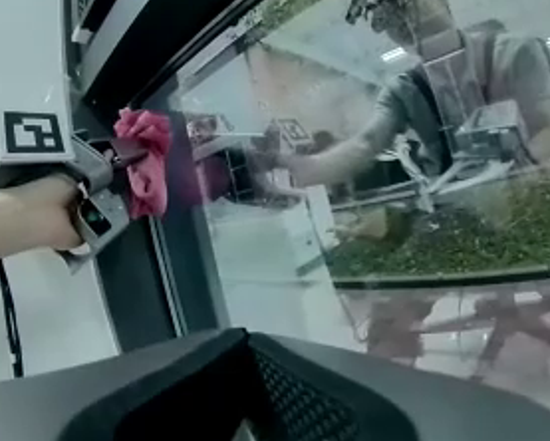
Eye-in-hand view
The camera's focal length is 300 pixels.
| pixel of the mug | Not found |
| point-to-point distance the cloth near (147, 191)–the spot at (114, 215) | 7.9 cm |
